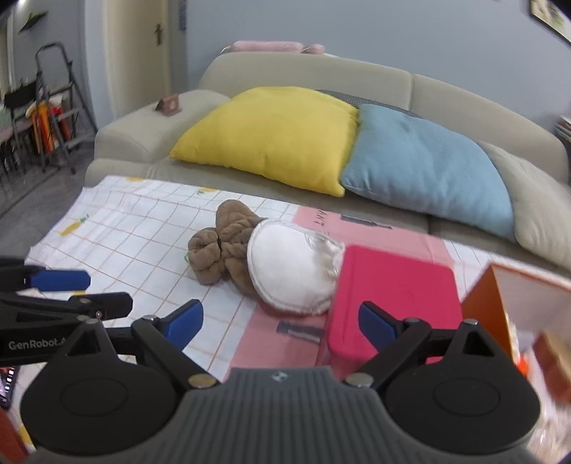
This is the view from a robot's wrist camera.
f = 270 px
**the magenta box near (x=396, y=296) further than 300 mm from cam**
no

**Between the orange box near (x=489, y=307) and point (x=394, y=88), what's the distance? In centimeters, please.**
approx 102.1 cm

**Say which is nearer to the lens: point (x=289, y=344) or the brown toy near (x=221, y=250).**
The closer one is point (x=289, y=344).

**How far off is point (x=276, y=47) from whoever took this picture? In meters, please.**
It's roughly 1.058 m from the lens.

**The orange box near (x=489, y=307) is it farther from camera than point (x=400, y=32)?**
no

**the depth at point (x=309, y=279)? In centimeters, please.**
Estimated at 34.1 cm.

